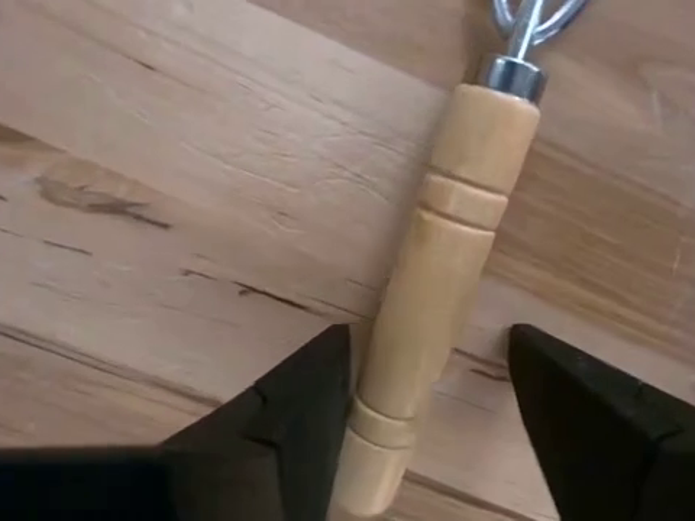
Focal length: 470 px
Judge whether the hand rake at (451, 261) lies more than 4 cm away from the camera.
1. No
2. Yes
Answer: 2.
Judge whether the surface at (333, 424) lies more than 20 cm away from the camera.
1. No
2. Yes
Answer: 1.
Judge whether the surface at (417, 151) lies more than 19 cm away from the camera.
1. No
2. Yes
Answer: 1.
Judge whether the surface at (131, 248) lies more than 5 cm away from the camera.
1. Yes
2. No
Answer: 1.
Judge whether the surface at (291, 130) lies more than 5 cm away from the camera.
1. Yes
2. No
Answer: 1.
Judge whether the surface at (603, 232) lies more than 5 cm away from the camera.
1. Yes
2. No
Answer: 1.
